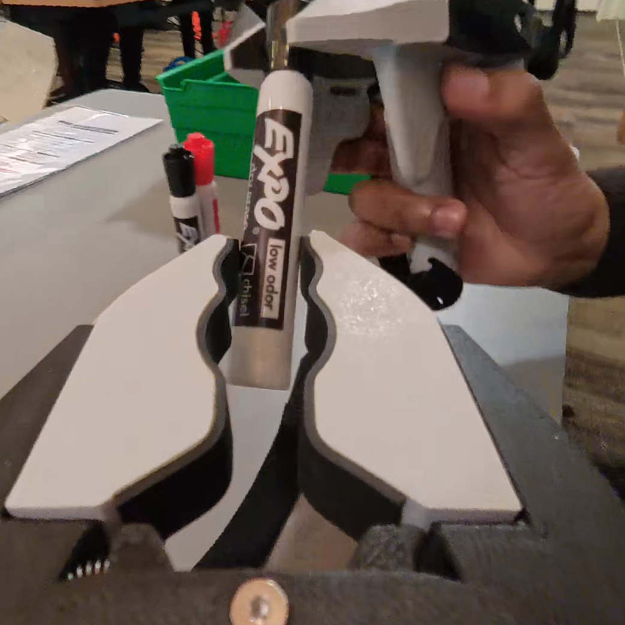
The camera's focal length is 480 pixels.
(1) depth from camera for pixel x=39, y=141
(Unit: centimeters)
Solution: 60.0 centimeters.
